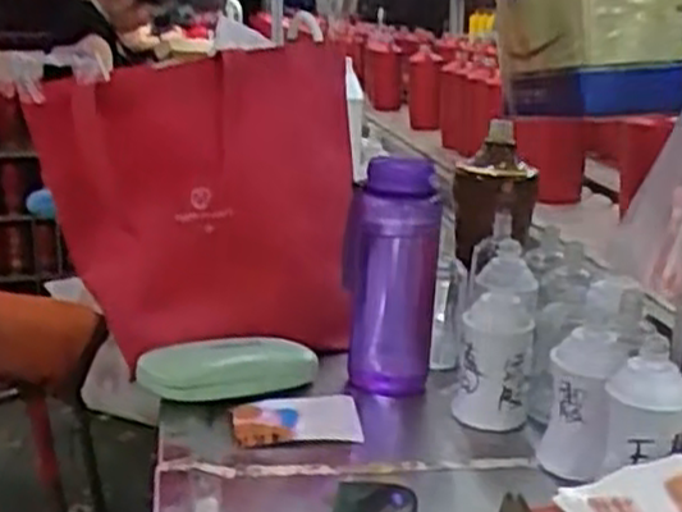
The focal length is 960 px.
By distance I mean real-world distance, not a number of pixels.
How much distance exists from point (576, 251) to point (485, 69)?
2.379 ft

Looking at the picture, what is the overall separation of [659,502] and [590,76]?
244mm

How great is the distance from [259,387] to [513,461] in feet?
0.671

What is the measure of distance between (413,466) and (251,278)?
8.63 inches

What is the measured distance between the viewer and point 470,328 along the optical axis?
0.742m

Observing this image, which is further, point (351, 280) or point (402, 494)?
point (351, 280)

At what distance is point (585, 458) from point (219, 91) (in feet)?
1.353

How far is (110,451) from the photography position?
204.2cm

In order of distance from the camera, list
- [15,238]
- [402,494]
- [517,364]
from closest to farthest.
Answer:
[402,494]
[517,364]
[15,238]

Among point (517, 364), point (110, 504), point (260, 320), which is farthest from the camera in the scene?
point (110, 504)

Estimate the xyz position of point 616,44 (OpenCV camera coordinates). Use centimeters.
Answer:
(16.1, -12.4, 56.2)

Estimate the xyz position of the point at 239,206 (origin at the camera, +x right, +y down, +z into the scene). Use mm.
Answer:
(-84, -41, 798)

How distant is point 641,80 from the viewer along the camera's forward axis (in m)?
0.553

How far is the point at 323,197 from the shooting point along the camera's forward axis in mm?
800

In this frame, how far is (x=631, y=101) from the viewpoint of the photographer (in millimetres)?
572

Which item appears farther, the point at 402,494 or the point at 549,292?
the point at 549,292

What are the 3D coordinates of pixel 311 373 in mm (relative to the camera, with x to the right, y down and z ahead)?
(-25, 97, 797)

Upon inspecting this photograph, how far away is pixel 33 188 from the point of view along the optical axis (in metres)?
2.409

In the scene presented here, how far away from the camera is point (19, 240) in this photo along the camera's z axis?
2.560 meters

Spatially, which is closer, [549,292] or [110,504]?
[549,292]

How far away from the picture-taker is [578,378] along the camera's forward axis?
65.9 centimetres

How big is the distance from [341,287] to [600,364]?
9.84 inches

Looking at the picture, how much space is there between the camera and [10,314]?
4.875ft
